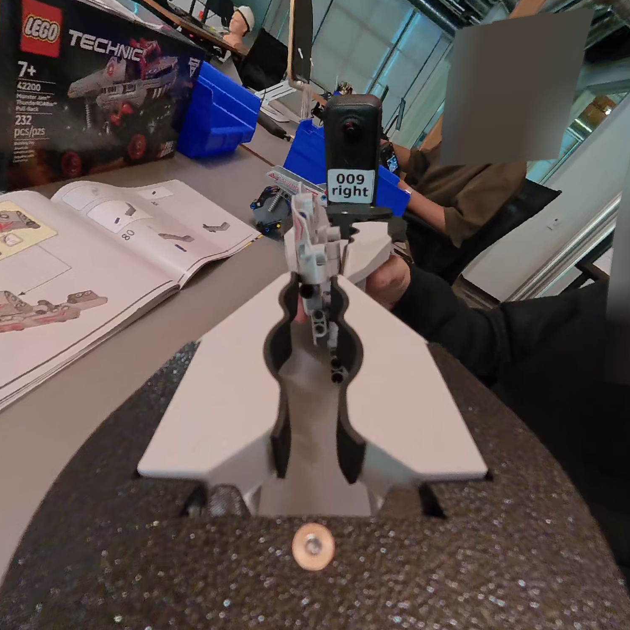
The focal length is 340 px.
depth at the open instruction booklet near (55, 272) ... 224 millimeters
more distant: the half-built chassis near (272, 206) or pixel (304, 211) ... the half-built chassis near (272, 206)
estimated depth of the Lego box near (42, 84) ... 245 millimeters
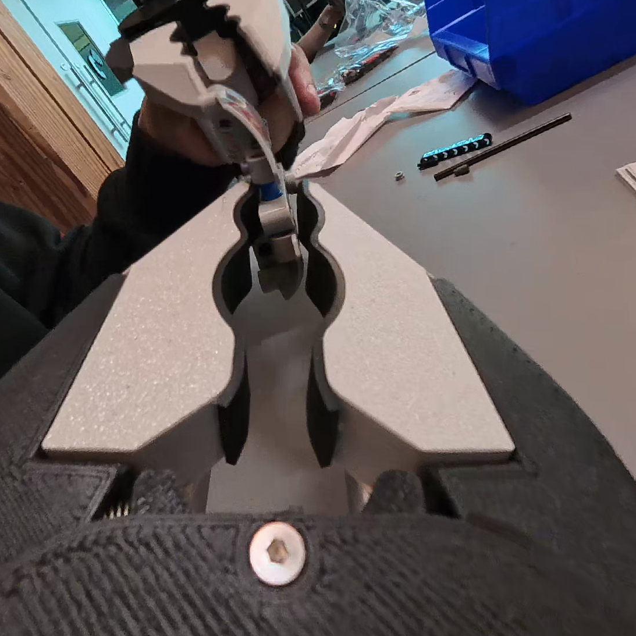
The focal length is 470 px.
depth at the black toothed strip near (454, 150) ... 355 millimeters
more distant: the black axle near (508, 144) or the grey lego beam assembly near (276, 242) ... the black axle
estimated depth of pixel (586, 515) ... 66 millimeters
